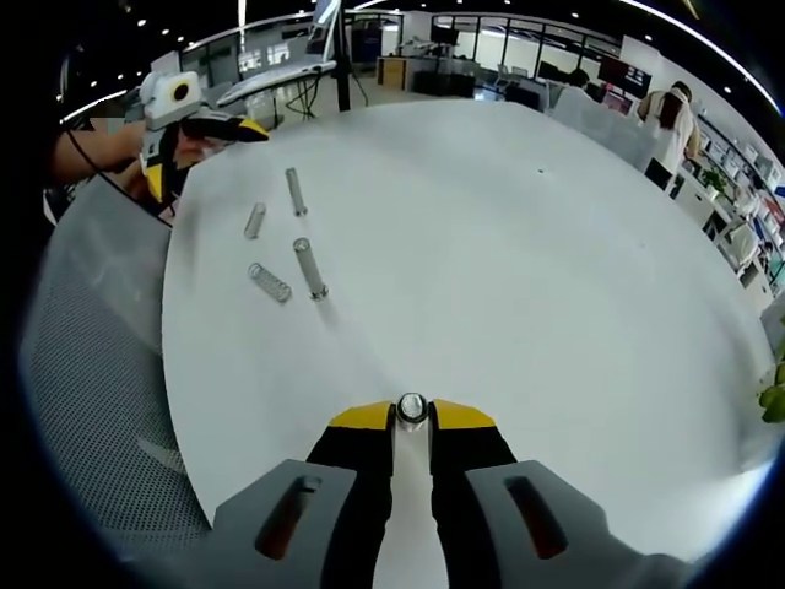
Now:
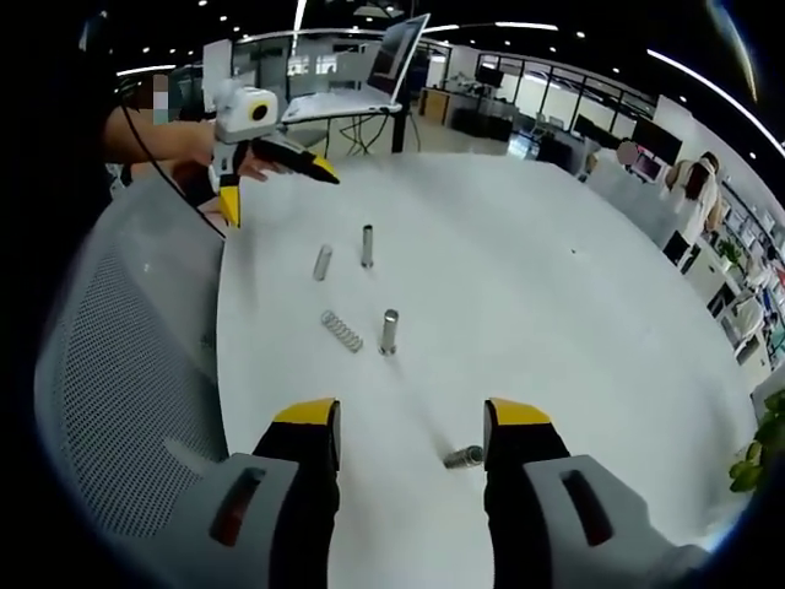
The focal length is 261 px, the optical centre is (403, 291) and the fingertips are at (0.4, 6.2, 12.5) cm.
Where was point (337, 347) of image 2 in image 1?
[265, 300]
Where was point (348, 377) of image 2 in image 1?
[279, 330]
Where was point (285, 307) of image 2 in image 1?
[219, 272]
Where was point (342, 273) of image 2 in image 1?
[275, 226]
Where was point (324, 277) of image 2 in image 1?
[257, 235]
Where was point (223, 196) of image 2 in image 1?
[149, 176]
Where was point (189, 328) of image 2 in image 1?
[142, 317]
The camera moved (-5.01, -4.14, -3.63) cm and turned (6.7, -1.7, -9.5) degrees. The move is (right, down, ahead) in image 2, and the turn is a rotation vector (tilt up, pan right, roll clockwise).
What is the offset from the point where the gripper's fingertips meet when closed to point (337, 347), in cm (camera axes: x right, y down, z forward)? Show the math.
In image 1: (265, 300)
Lens distortion: too large to triangulate
Estimated depth ≈ 24.5 cm
Right of the camera ≈ -6.5 cm
Down from the camera ≈ 5.5 cm
From the fingertips = (right, down, depth) − fingertips = (-6.5, 5.5, 24.5) − (0.4, 6.2, 12.5) = (-6.9, -0.7, 12.0) cm
Between the fingers? no
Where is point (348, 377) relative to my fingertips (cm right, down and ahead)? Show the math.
In image 1: (279, 330)
Lens distortion: too large to triangulate
Estimated depth ≈ 22.6 cm
Right of the camera ≈ -5.0 cm
Down from the camera ≈ 7.9 cm
From the fingertips = (right, down, depth) − fingertips = (-5.0, 7.9, 22.6) − (0.4, 6.2, 12.5) = (-5.4, 1.7, 10.1) cm
Between the fingers? no
